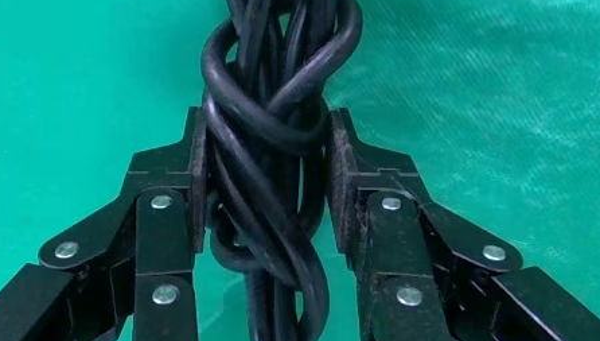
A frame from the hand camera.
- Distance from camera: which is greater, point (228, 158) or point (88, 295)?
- Point (228, 158) is farther.
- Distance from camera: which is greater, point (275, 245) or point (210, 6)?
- Point (210, 6) is farther.
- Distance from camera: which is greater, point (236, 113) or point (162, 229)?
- Point (236, 113) is farther.
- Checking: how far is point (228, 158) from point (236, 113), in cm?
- Approximately 1.2 centimeters.
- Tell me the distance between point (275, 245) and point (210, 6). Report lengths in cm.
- I'd say 7.5 centimeters.
